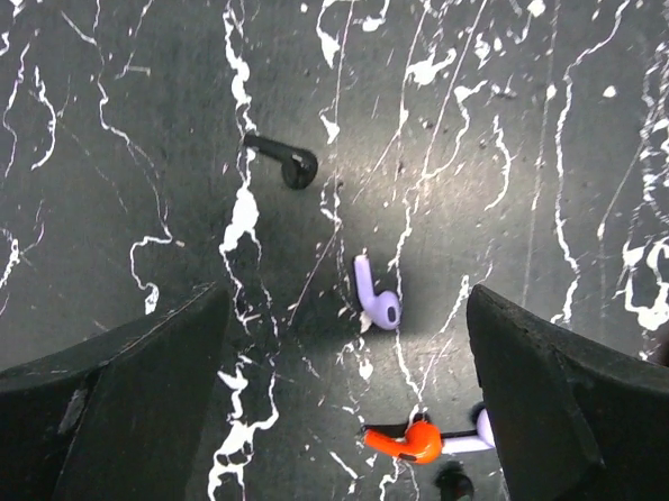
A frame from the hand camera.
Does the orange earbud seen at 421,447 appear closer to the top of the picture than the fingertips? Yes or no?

no

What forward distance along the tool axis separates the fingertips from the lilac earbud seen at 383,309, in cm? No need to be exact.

about 1 centimetre

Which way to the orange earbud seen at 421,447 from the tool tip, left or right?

right

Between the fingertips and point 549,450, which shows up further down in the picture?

point 549,450

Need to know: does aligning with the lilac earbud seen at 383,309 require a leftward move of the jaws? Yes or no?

no

